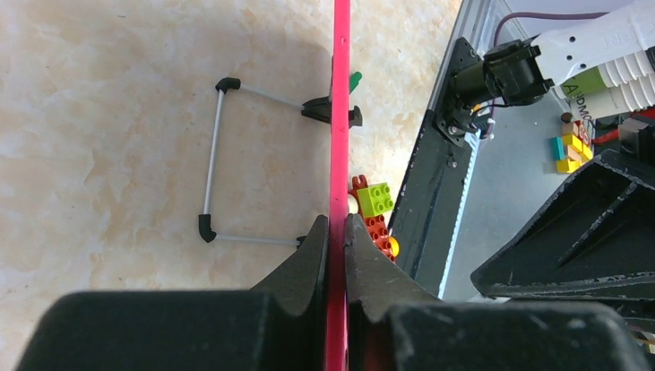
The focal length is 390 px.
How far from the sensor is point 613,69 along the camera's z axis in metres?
0.781

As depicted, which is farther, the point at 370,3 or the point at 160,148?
the point at 370,3

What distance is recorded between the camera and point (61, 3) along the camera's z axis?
302mm

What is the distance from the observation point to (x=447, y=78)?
61.0 cm

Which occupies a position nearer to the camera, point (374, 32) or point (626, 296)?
point (626, 296)

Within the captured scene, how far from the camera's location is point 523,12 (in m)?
0.791

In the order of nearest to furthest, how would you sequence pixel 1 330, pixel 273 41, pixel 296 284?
pixel 296 284
pixel 1 330
pixel 273 41

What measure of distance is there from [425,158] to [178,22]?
36.0 centimetres

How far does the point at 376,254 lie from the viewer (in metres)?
0.101

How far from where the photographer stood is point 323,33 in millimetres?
465

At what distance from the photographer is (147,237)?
32.0 cm

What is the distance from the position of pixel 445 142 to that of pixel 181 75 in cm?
39.5

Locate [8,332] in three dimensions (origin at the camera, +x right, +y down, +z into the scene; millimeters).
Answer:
(-211, 97, 263)

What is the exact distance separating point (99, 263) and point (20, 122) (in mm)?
116

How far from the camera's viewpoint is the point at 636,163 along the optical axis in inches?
6.32

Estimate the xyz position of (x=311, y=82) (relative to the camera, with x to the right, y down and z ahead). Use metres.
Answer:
(-0.018, -0.119, 0.445)

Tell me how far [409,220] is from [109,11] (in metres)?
0.401

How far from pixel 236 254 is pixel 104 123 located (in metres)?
0.156

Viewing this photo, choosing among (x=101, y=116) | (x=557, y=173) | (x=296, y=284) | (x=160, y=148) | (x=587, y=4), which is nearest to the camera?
(x=296, y=284)

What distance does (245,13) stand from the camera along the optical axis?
1.318 feet

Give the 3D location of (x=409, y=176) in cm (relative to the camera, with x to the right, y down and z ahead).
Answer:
(11.4, -1.2, 53.0)

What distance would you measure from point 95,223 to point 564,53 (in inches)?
21.16

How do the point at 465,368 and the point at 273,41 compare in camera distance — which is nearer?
the point at 465,368
